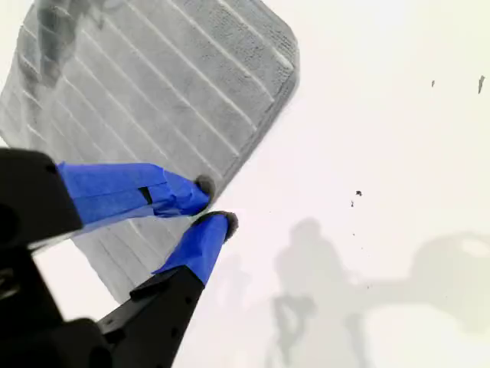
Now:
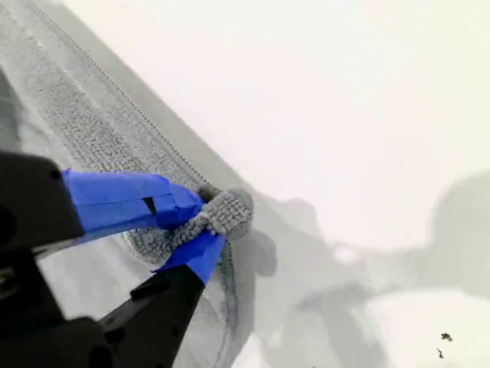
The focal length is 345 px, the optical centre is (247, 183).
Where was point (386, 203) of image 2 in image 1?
[357, 132]
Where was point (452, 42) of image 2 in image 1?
[428, 30]
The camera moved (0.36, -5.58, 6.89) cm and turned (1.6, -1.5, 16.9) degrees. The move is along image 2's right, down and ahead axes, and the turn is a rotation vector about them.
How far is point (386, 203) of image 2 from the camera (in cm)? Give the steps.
Same point in image 1: (357, 132)
Lens distortion: small
Corrected for the turn = (357, 132) rotated by (-1.6, 1.5, -16.9) degrees = (348, 110)
Parallax in y = 110 - 203 = -93 px
Pixels from centre = 110 - 183 = -73 px
Depth = (focal length · move down - pixels from centre · move ahead) / parallax = (345 · (-5.58) - (-73) · 6.89) / (-93) = (-1925.1 - (-502.97)) / (-93) = -1422.13 / (-93) = 15.3 cm
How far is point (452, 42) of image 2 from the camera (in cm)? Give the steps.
Same point in image 1: (428, 30)
Lens distortion: small
Corrected for the turn = (428, 30) rotated by (-1.6, 1.5, -16.9) degrees = (386, -7)
Parallax in x = 386 - 452 = -66 px
Pixels from centre = 386 - 247 = 139 px
Depth = (focal length · move right - pixels from centre · move ahead) / parallax = (345 · 0.36 - 139 · 6.89) / (-66) = (124.2 - 957.71) / (-66) = -833.51 / (-66) = 12.6 cm
